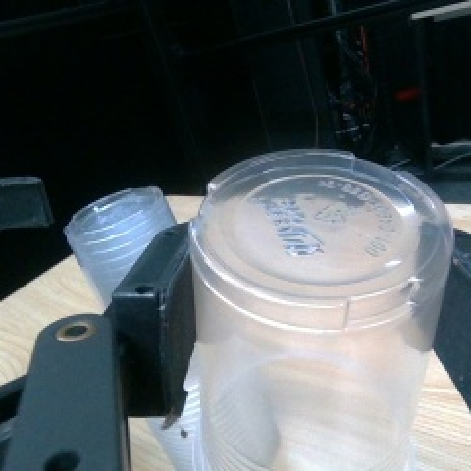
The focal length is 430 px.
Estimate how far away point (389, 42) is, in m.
1.929
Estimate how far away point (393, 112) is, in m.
2.083
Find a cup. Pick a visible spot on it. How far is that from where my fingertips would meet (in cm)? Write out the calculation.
Where the fingertips would meet: pixel (301, 259), depth ≈ 11.2 cm
Cup: pixel (110, 230), depth ≈ 19.6 cm
Ahead = object depth - fingertip depth = 19.6 - 11.2 = 8.4 cm
Right of the fingertips ≈ -8.1 cm
Down from the fingertips ≈ -0.9 cm
Total distance = √(ahead² + right² + down²) = √(8.4² + (-8.1)² + (-0.9)²) = 11.7 cm
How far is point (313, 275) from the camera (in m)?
0.065
